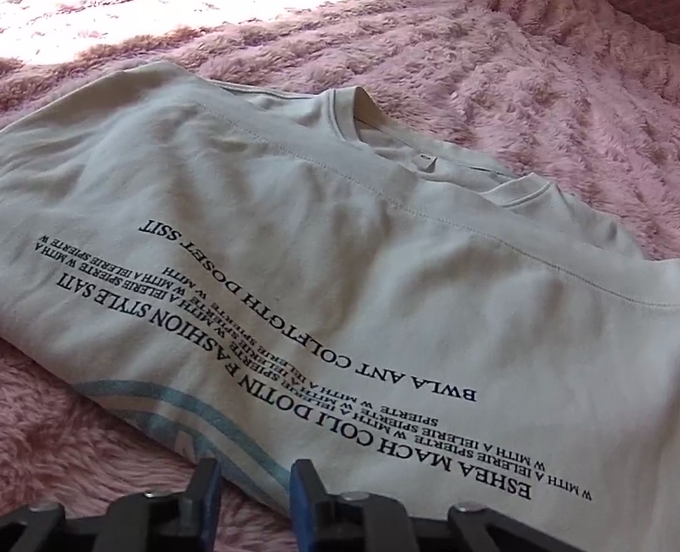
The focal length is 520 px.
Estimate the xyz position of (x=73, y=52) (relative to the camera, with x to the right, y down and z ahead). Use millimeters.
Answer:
(-254, -236, 451)

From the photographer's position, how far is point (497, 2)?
126.3 cm

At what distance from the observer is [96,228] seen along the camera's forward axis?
0.798ft

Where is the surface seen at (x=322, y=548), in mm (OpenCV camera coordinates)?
(-2, 47, 83)

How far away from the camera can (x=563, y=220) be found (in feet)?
1.222

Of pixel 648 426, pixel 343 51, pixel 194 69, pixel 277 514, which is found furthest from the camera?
pixel 343 51

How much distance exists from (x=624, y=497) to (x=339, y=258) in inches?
7.40

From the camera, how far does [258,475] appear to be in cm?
17.7

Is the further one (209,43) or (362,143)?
(209,43)

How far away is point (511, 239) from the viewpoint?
0.338 metres

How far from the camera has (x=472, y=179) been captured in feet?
1.297

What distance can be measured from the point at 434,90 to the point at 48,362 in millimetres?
483

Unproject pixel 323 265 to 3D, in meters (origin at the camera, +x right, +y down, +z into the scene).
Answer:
(-0.008, -0.005, 0.274)

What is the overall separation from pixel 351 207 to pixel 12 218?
19.6 cm

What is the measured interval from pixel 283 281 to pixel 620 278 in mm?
235

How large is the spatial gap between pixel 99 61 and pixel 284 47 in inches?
8.36

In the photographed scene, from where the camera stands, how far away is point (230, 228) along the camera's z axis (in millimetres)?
274

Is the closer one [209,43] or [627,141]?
[209,43]

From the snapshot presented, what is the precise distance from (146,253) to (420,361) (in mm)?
136

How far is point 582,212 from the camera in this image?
0.386 meters

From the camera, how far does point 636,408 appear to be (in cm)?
24.5

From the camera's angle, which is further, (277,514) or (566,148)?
(566,148)

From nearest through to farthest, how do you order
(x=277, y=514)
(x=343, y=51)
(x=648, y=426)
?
1. (x=277, y=514)
2. (x=648, y=426)
3. (x=343, y=51)
